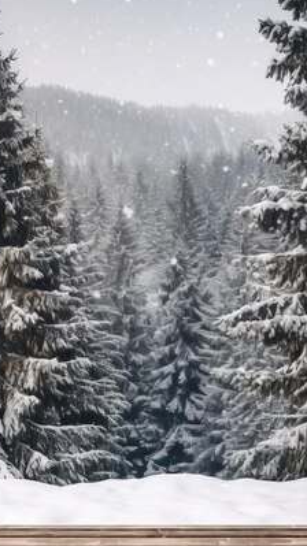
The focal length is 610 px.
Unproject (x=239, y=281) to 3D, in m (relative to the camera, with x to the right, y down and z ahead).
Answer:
(5.27, 0.50, 37.35)

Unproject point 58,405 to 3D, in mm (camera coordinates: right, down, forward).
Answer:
(-2368, 3303, 15131)

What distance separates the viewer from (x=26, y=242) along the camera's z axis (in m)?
14.2

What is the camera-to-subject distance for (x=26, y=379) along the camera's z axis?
13.2m

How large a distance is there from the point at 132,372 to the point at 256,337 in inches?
1004

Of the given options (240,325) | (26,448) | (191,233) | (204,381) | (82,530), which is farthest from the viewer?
(191,233)

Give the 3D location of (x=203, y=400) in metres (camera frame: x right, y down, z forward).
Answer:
(2.60, 6.63, 31.66)

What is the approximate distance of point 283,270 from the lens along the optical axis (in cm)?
979

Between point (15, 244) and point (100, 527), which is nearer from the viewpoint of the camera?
point (100, 527)

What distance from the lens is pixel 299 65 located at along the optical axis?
31.3ft

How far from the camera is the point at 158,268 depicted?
74.2 meters

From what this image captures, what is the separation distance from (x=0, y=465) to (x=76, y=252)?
595cm

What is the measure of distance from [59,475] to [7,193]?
22.7ft

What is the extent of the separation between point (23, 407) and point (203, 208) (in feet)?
190

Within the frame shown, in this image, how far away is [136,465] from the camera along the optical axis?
1242 inches

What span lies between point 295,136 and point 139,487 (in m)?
5.48

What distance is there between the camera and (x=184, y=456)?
31.5 m

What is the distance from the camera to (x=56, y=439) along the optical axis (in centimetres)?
1447

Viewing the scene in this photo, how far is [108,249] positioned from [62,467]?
29.7 metres

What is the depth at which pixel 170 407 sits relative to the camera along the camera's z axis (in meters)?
31.1

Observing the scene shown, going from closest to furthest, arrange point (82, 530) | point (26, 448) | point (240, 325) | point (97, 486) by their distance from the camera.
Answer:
point (82, 530)
point (97, 486)
point (240, 325)
point (26, 448)

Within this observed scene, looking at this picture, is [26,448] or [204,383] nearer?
[26,448]

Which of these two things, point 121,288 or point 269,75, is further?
point 121,288
